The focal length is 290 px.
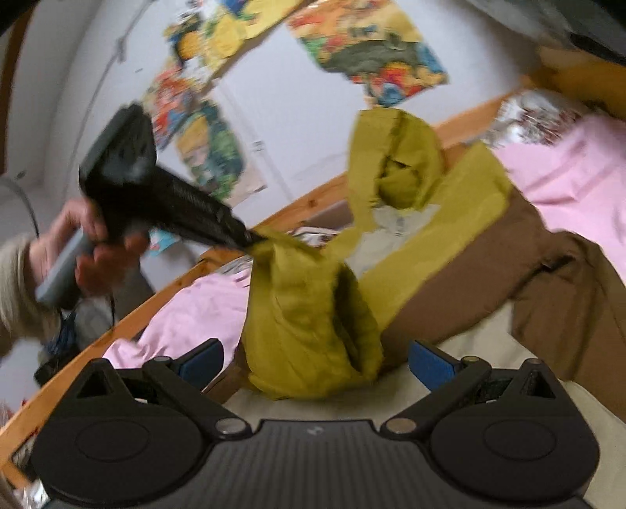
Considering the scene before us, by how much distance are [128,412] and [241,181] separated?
880mm

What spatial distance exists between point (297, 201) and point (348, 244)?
0.745 feet

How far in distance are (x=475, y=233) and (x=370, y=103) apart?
0.461 meters

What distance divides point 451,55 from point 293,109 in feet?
1.403

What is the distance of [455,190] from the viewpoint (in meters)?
0.392

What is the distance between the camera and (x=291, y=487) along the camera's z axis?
3.9 centimetres

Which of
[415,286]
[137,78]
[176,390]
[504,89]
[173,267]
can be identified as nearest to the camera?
[176,390]

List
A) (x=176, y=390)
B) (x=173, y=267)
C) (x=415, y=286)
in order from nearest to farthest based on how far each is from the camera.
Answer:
(x=176, y=390)
(x=415, y=286)
(x=173, y=267)

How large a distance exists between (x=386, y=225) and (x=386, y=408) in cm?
35.7

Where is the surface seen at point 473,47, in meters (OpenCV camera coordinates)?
(0.350, -0.507, 0.432)

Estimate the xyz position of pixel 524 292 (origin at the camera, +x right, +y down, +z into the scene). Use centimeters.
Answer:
(19.9, 1.8, 22.8)

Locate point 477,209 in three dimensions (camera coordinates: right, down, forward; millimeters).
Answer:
(209, -84, 332)

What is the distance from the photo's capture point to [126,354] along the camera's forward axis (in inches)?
19.45

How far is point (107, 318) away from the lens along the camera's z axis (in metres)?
1.933

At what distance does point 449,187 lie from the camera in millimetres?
414

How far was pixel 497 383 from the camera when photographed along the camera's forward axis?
0.075 m

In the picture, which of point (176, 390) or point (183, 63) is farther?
point (183, 63)

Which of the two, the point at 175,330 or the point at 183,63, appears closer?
the point at 175,330

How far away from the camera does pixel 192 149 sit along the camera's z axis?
2.831ft

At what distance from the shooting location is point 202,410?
2.38 inches

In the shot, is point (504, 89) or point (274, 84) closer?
point (504, 89)

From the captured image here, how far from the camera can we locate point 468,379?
74 mm
